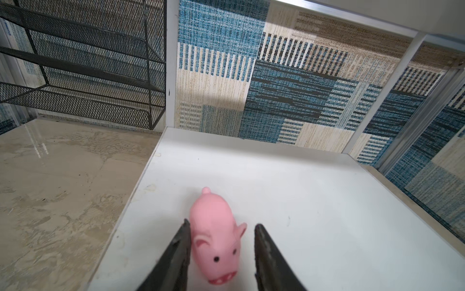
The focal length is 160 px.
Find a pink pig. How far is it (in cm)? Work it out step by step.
Position in the image: (217, 233)
Edge pixels: (191, 231), (240, 242)
Size in pixels = sqrt((240 - 191)^2 + (242 - 231)^2) = 50 px
True size: about 2.8 cm
Distance from the camera = focal length * true size / size in pixels = 160 * 2.8 / 50 = 9.0 cm
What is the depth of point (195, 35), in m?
0.418
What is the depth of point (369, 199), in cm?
18.3
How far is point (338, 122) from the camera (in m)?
0.547
